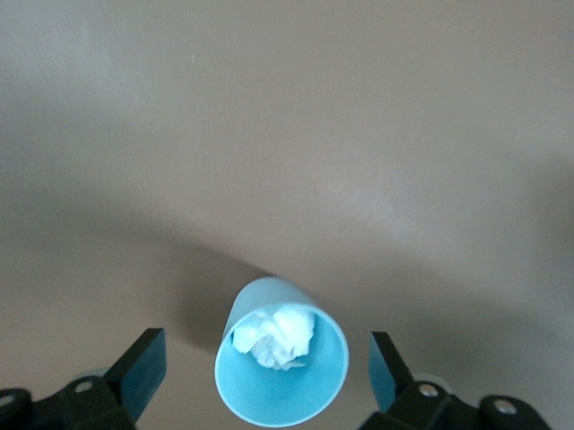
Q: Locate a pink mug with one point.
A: I don't see the pink mug anywhere in the frame.
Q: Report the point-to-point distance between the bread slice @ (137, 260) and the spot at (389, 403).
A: The camera can't see the bread slice from here.
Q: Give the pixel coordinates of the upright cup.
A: (282, 362)
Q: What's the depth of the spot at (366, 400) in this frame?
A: 29.3 cm
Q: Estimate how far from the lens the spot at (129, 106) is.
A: 23.7 cm
